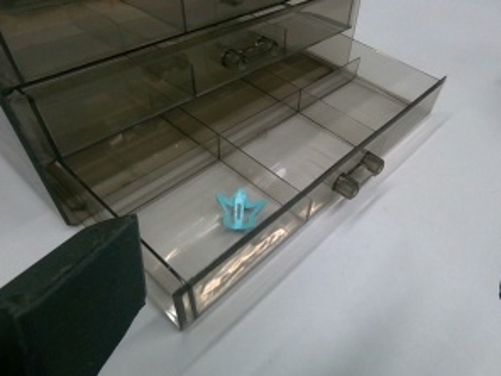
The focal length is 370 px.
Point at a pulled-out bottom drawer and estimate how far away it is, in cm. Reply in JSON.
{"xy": [225, 171], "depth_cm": 20.8}
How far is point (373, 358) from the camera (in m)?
0.145
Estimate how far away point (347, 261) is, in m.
0.175
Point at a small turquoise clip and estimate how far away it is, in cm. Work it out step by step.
Pixel: (241, 209)
Endpoints: (218, 200), (254, 217)
Apparent span = √((254 − 218)² + (217 − 200)²) = 40 px
Real span ≈ 2.1 cm
Distance from the camera = focal length × real span / apparent span = 370 × 2.1 / 40 = 19.4 cm
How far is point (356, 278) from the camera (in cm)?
16.9
